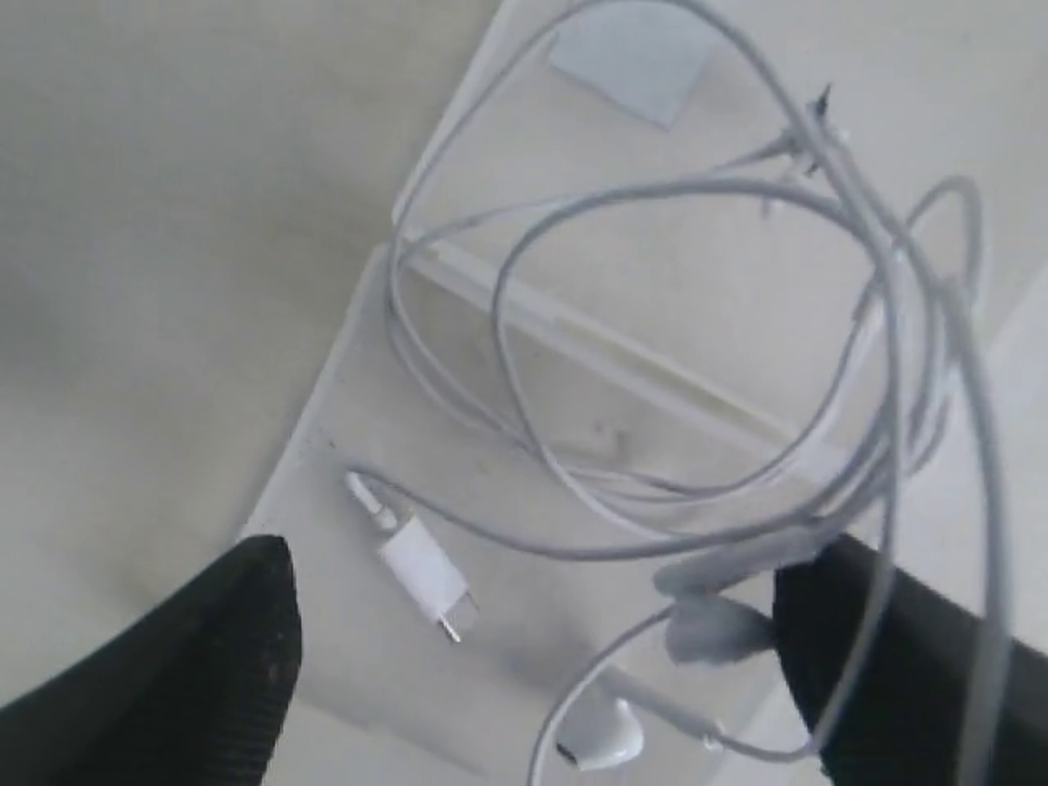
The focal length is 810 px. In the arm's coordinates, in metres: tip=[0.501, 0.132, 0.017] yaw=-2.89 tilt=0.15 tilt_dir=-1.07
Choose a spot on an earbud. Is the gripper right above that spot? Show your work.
Earbud: pixel (600, 737)
Spot straight below the gripper: (533, 498)
Offset right in the picture ≈ 0.014 m
Offset up in the picture ≈ -0.049 m
Picture right, in the arm's axes = (cos(yaw), sin(yaw)) = (cos(-2.89), sin(-2.89)) = (-0.969, -0.249)
Picture up, in the arm's axes = (-sin(yaw), cos(yaw)) = (0.249, -0.969)
Move = offset right × picture right + offset up × picture up = 0.014 × (-0.969, -0.249) + (-0.049) × (0.249, -0.969) = (-0.026, 0.044) m
Goal = tip + move = (0.501, 0.132) + (-0.026, 0.044) = (0.475, 0.176) m
Length of the move = √((-0.026)² + 0.044²) = 0.051 m
Lined up (within 0.02 m)? 0.051 ≥ 0.02, so no
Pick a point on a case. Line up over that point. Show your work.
Case: pixel (328, 654)
Spot straight below the gripper: (533, 498)
Offset right in the picture ≈ -0.040 m
Offset up in the picture ≈ -0.034 m
Picture right, in the arm's axes = (cos(yaw), sin(yaw)) = (cos(-2.89), sin(-2.89)) = (-0.969, -0.249)
Picture up, in the arm's axes = (-sin(yaw), cos(yaw)) = (0.249, -0.969)
Move = offset right × picture right + offset up × picture up = -0.040 × (-0.969, -0.249) + (-0.034) × (0.249, -0.969) = (0.030, 0.043) m
Goal = tip + move = (0.501, 0.132) + (0.030, 0.043) = (0.531, 0.175) m
Length of the move = √(0.030² + 0.043²) = 0.052 m
Lined up before moving (within 0.02 m)? 0.052 ≥ 0.02, so no
